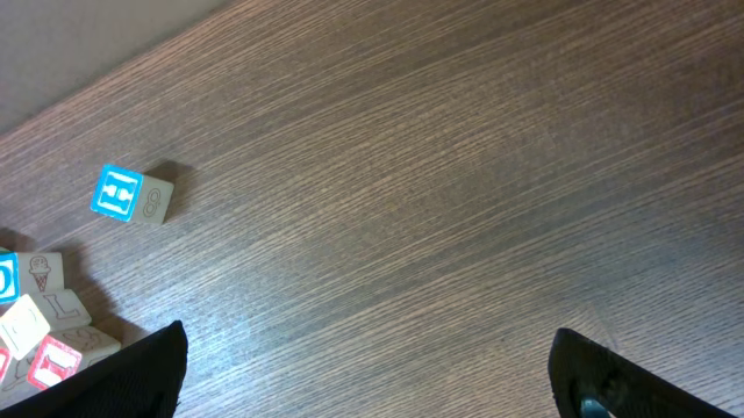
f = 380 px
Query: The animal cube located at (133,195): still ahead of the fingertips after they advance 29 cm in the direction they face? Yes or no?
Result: No.
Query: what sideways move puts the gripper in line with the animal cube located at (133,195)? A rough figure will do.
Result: 14 cm left.
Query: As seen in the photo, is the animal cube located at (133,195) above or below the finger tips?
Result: Above.
